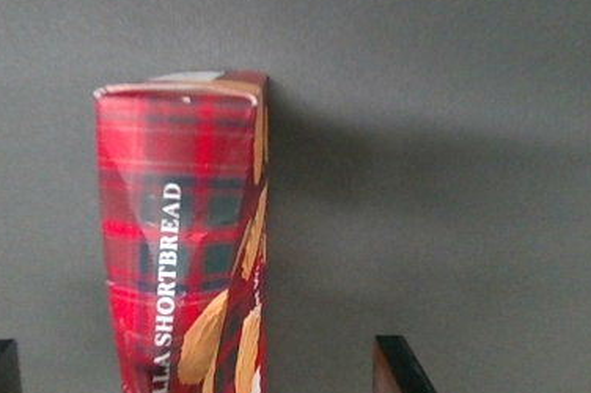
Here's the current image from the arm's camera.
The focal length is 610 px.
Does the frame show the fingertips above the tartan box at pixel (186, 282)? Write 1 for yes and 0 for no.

0

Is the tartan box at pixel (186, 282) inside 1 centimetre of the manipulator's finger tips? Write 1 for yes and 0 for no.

0

